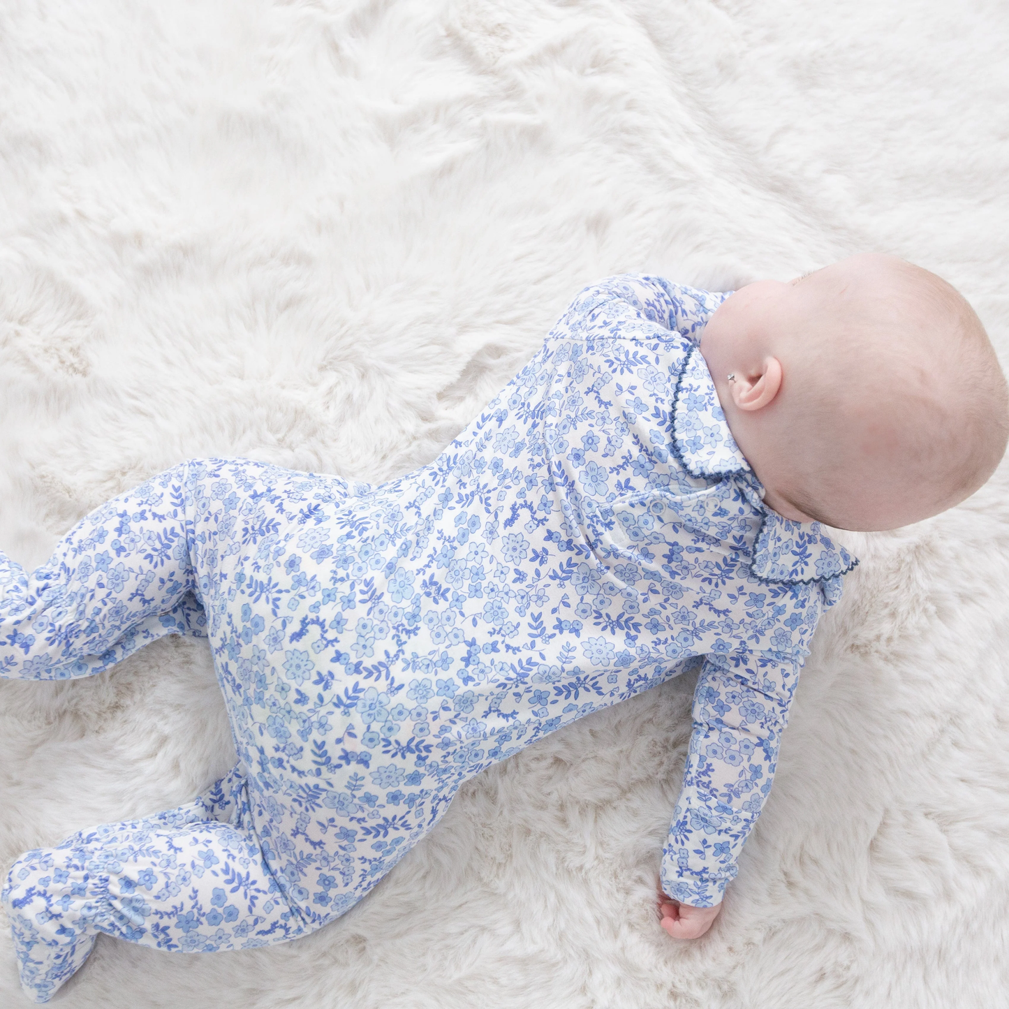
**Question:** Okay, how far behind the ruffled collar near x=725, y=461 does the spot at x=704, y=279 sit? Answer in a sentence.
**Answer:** How much farther the spot at x=704, y=279 is than the ruffled collar near x=725, y=461 from the camera: 137 mm.

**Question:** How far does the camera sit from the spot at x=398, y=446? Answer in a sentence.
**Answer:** From the lens, the spot at x=398, y=446 is about 738 mm away.

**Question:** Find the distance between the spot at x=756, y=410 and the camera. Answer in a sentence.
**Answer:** Relative to the camera, the spot at x=756, y=410 sits at a depth of 607 mm.

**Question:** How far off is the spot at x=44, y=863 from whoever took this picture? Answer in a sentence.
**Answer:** Judging by eye, the spot at x=44, y=863 is 655 mm from the camera.

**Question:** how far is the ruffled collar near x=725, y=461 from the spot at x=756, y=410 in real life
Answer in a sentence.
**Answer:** The actual distance between the spot at x=756, y=410 and the ruffled collar near x=725, y=461 is close to 30 mm.

